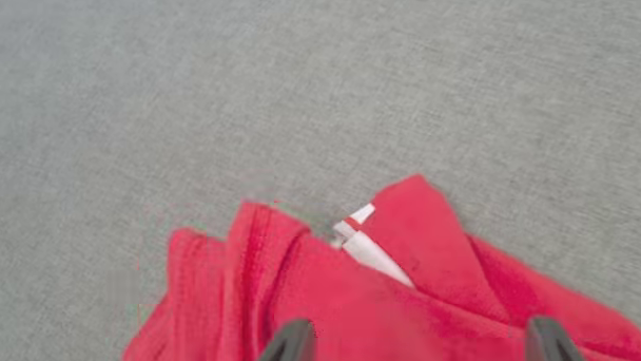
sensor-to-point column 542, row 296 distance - 176 mm.
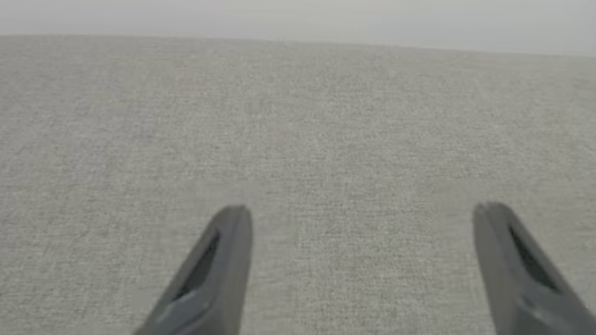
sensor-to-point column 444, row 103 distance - 355 mm.
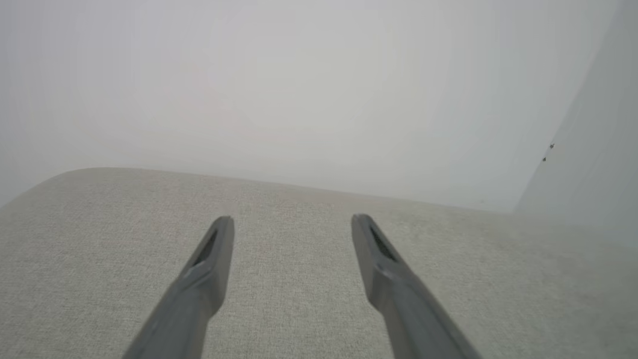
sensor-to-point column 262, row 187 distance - 489 mm.
